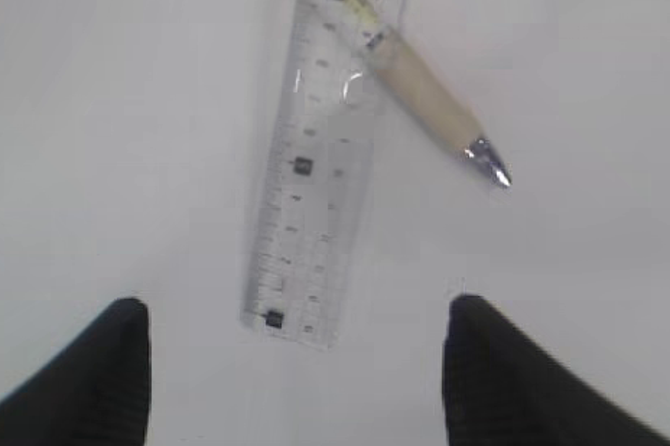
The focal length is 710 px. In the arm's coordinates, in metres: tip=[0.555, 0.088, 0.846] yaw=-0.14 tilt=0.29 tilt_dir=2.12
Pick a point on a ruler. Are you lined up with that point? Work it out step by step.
Ruler: at (328, 114)
Going straight down, the gripper lands at: (349, 224)
Offset right in the picture ≈ -0.007 m
Offset up in the picture ≈ 0.032 m
Picture right, in the arm's axes = (cos(yaw), sin(yaw)) = (cos(-0.14), sin(-0.14)) = (0.990, -0.140)
Picture up, in the arm's axes = (-sin(yaw), cos(yaw)) = (0.140, 0.990)
Move = offset right · picture right + offset up · picture up = -0.007 · (0.990, -0.140) + 0.032 · (0.140, 0.990) = (-0.002, 0.033) m
New position = tip + move = (0.555, 0.088) + (-0.002, 0.033) = (0.553, 0.121) m
Length of the move = √((-0.002)² + 0.033²) = 0.033 m
Lined up (within 0.02 m)? 0.033 ≥ 0.02, so no
